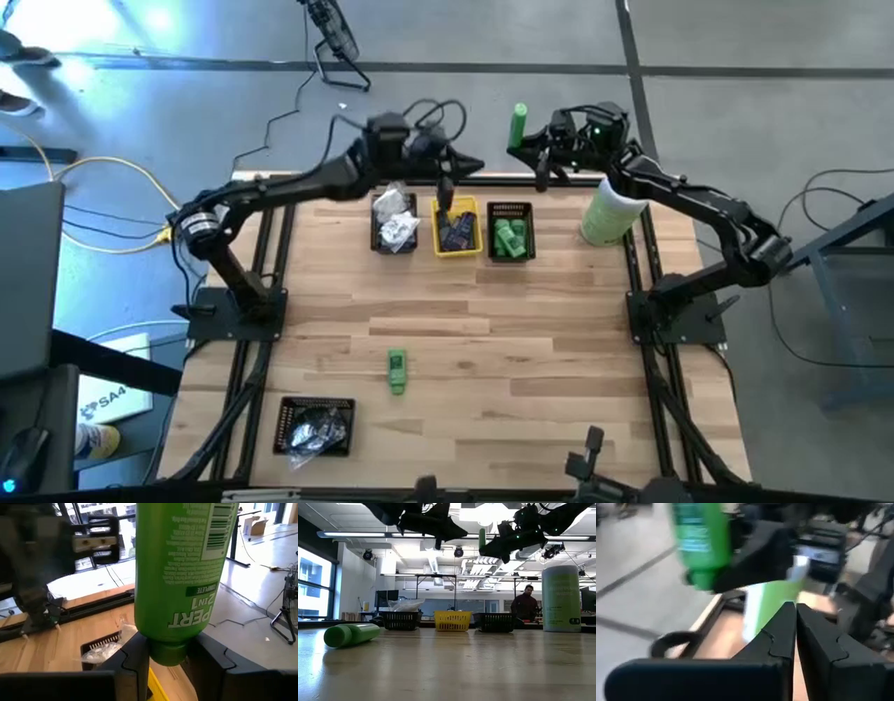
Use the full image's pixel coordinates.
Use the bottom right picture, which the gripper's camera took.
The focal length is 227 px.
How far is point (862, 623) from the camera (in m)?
0.549
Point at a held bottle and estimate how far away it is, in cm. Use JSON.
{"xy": [695, 516], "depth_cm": 15.3}
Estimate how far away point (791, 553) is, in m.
0.208
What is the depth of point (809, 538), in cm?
20.9
